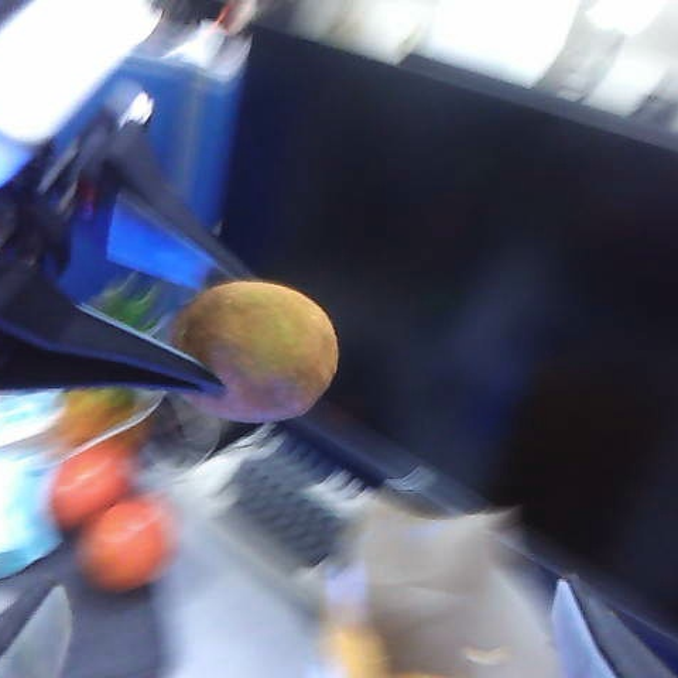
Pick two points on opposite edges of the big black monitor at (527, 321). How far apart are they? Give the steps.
Real size ≈ 32.5 cm
Opposite edges: (476, 492), (588, 124)
Apparent size = √((588 − 476)² + (492 − 124)²) = 385 px
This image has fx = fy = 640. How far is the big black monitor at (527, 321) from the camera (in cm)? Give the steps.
Depth = focal length × real size ÷ apparent size = 640 × 32.5 ÷ 385 = 54.0 cm
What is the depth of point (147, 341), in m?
0.228
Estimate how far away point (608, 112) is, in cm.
45.9
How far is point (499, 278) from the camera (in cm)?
53.1
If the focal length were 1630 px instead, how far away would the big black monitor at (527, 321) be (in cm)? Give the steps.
Depth = focal length × real size ÷ apparent size = 1630 × 32.5 ÷ 385 = 137.6 cm
